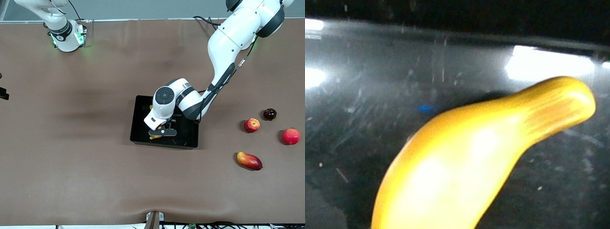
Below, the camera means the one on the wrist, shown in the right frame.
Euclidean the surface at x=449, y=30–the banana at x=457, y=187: 7.6 cm
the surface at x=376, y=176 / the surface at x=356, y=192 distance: 1.2 cm
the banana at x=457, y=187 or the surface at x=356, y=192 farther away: The surface at x=356, y=192
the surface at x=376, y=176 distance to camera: 16.0 cm
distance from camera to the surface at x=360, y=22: 15.4 cm
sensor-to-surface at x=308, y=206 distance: 16.0 cm
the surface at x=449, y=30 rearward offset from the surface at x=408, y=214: 4.9 cm
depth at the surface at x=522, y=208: 16.5 cm
